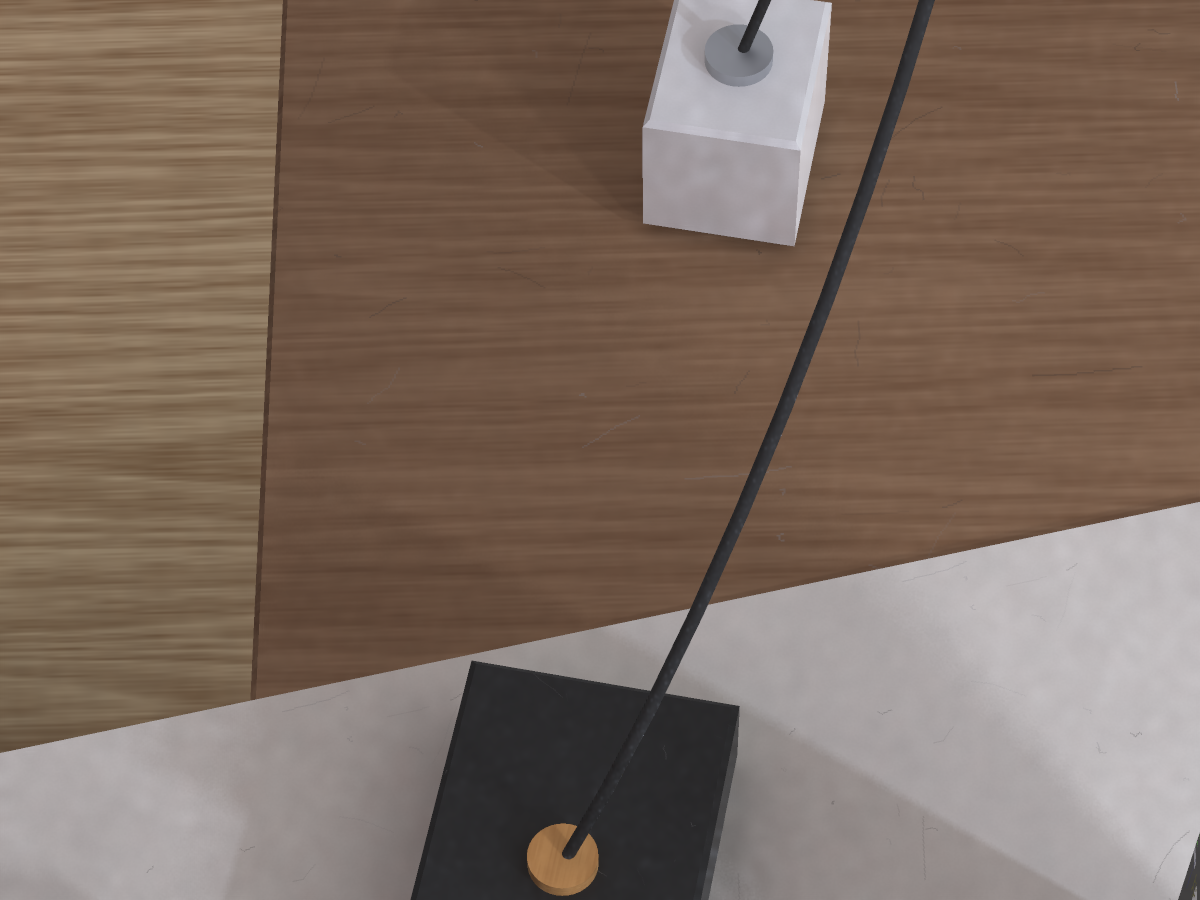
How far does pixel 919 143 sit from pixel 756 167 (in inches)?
3.45

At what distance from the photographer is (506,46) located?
115.5cm

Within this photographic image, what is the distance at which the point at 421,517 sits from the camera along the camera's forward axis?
1.04 m

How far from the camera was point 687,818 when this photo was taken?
0.94 meters

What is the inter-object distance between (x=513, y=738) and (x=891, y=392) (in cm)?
19.8

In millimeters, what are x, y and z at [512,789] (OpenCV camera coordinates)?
(-26, 101, 948)

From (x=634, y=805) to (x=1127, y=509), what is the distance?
20.8 centimetres

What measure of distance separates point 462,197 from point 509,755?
0.24 metres

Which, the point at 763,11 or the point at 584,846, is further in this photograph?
the point at 763,11

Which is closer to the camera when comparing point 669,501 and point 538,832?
point 538,832

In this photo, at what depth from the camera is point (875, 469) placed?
1.05 metres

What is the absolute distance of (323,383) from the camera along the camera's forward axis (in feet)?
3.53

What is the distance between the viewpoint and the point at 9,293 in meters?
2.10

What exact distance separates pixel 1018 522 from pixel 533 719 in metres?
0.18

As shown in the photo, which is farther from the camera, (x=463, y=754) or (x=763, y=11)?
(x=763, y=11)

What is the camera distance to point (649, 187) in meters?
1.09

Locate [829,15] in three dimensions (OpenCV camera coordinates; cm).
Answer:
(7.8, -14.8, 108.8)

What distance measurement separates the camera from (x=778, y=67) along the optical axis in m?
1.07

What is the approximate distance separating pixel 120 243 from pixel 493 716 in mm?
1210

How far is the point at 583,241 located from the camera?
1.11 metres

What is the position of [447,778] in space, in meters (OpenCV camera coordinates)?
(-0.045, 0.098, 0.950)
